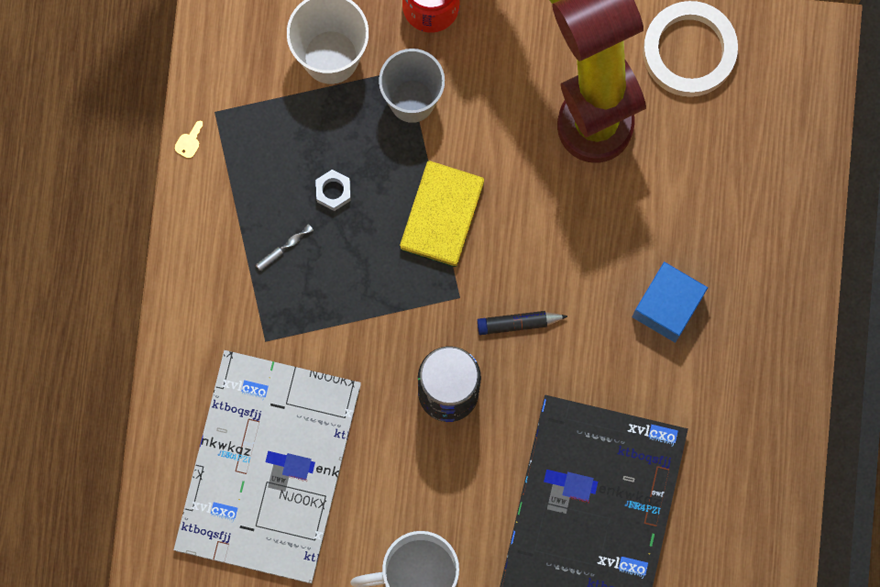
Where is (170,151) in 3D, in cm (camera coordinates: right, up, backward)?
(-31.0, 16.3, -332.3)

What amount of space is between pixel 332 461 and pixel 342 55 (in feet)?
1.55

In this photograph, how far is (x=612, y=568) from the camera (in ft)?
10.59

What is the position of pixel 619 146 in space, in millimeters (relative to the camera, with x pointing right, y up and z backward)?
(204, 168, -3291)

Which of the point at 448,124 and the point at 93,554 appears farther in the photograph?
the point at 93,554

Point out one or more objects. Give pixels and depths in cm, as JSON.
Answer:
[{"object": "block", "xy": [669, 302], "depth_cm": 324.1}, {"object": "cup", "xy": [412, 83], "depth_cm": 333.2}]

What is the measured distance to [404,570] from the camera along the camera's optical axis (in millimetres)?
3246

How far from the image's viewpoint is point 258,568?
3235 millimetres

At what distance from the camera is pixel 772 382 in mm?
3285

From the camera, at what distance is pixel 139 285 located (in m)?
3.99

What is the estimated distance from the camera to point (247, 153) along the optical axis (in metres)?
3.32

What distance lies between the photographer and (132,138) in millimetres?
4024

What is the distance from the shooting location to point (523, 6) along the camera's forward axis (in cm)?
335.2

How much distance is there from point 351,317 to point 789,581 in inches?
22.77

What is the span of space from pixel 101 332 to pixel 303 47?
0.80 metres

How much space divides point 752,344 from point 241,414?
586 millimetres

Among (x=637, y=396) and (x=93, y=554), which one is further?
(x=93, y=554)
